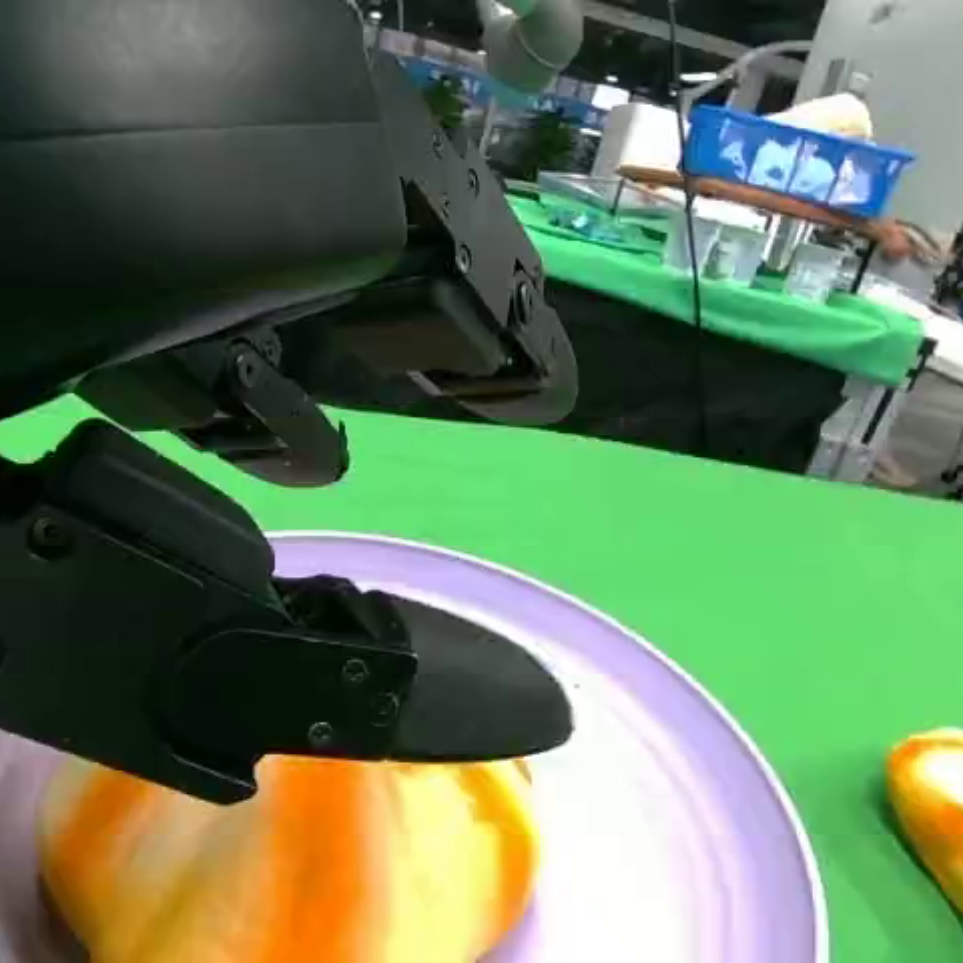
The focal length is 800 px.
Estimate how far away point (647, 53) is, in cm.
480.5
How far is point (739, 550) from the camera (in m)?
0.395
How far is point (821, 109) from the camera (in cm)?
90.2
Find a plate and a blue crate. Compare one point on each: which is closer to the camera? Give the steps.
Plate: pixel (677, 861), depth ≈ 19.9 cm
Blue crate: pixel (849, 175), depth ≈ 82.9 cm
Compare the depths: 19.9 < 82.9
Answer: plate
